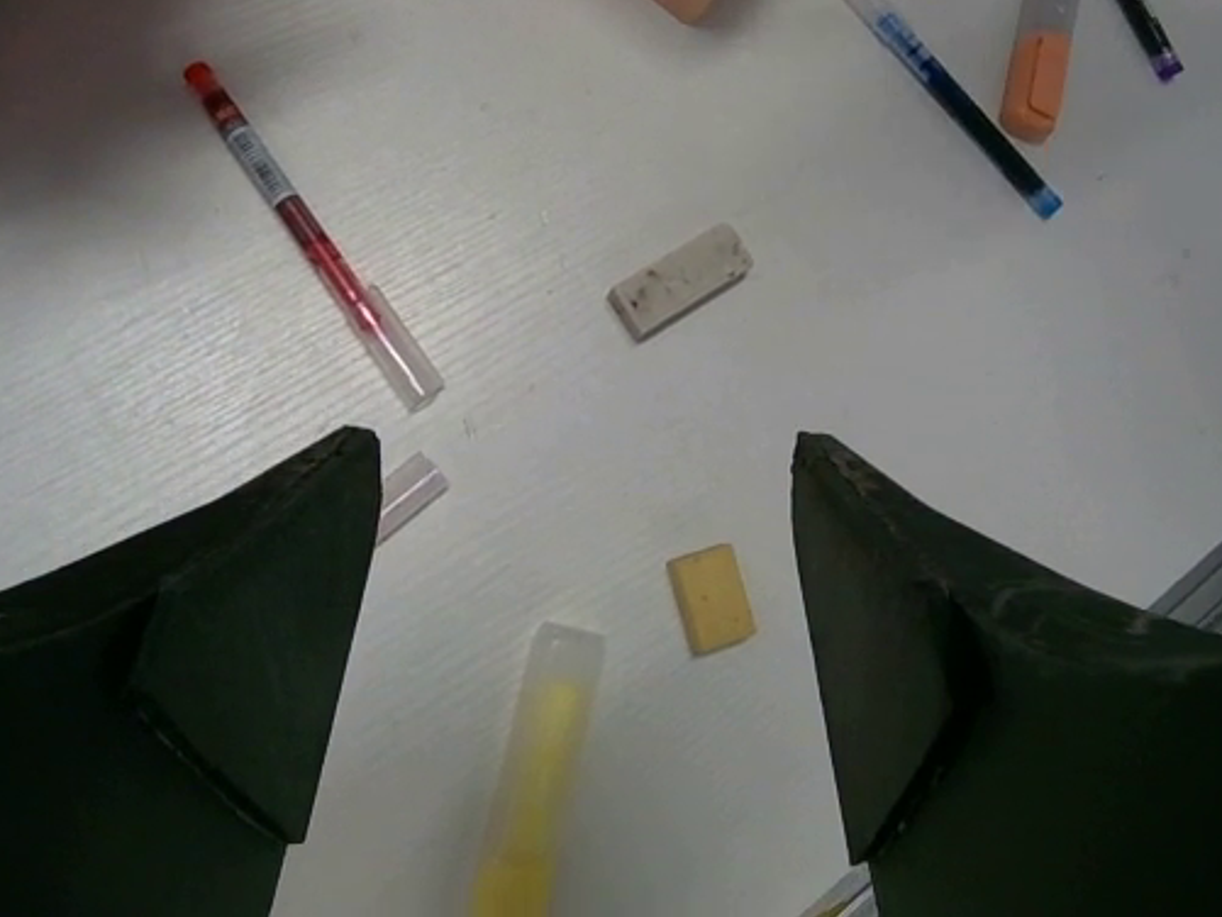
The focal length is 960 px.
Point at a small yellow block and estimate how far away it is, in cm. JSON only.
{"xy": [708, 581], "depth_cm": 33.2}
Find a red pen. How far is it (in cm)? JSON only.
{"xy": [415, 379], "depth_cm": 32.9}
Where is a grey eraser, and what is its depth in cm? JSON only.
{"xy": [713, 262], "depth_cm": 36.1}
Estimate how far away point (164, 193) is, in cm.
32.5
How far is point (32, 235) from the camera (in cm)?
31.1
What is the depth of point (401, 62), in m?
0.356
